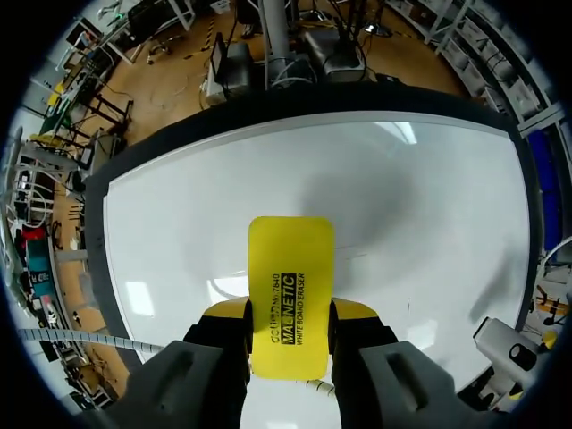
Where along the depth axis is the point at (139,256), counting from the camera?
20.2 cm

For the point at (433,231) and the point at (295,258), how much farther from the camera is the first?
8.5 cm

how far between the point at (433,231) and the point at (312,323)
18.8 cm

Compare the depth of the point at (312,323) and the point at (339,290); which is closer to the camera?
the point at (312,323)

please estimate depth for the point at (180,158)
20.5 cm

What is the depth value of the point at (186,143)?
20.6 cm

